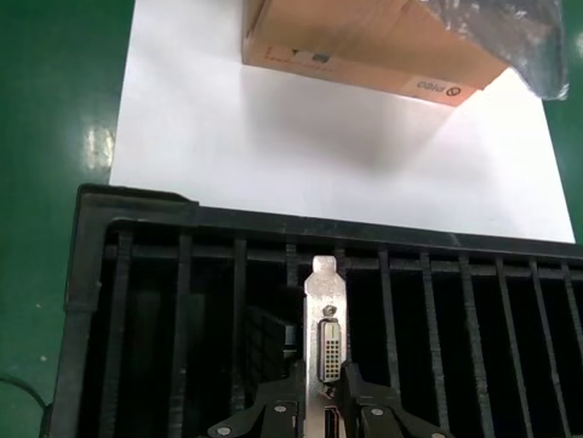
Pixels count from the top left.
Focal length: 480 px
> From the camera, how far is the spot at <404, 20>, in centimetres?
48.3 cm.
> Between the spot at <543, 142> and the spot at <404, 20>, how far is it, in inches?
13.3 in.
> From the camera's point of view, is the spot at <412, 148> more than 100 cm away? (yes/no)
No.
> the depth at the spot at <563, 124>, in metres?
1.829 m.
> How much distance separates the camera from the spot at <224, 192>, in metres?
0.490 m.
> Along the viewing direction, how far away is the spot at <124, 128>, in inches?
18.6 in.
